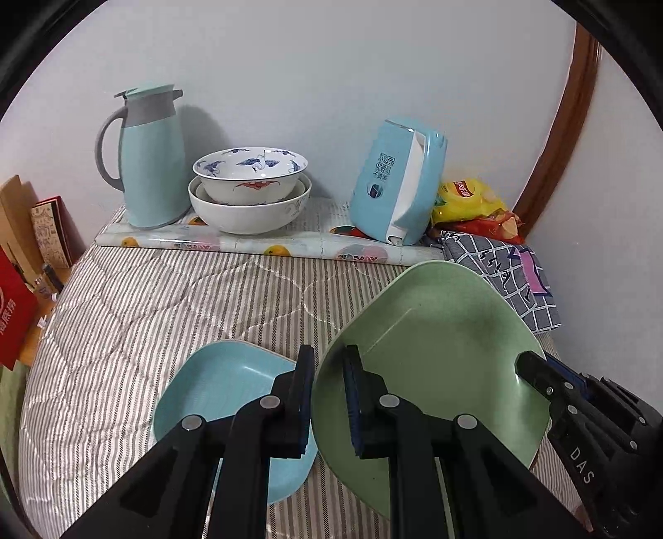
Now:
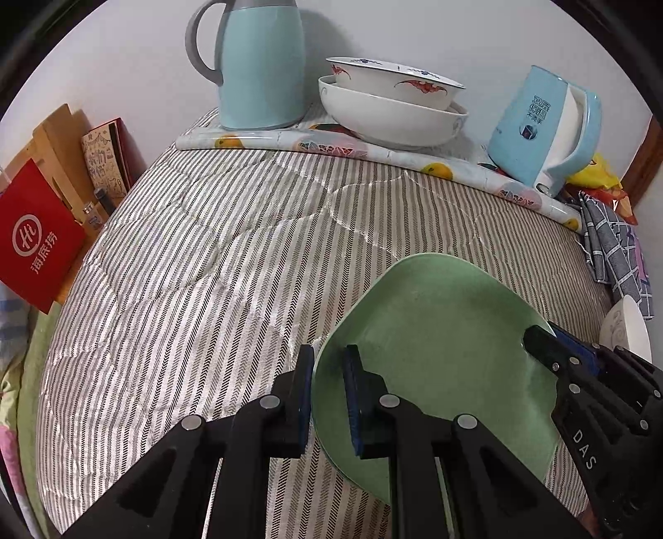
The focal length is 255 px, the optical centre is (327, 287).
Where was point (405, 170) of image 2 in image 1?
[252, 255]
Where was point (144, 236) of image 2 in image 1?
[79, 320]
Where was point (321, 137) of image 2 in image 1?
[191, 235]
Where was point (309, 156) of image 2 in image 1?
[182, 253]
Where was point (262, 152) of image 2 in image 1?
[152, 251]
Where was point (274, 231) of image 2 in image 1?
[152, 319]
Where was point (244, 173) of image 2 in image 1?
[139, 270]
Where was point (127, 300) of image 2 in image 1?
[73, 365]
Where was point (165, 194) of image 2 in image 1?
[91, 287]
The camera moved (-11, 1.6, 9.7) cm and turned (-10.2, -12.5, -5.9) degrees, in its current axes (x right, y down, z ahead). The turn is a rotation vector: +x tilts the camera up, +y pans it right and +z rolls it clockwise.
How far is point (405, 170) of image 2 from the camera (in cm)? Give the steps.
Match in image 1: (252, 255)
Lens distortion: too large to triangulate
Estimated depth ~ 26.1 cm
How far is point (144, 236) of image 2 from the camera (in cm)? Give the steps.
Match in image 1: (79, 320)
Lens distortion: too large to triangulate
Estimated depth ~ 19.5 cm
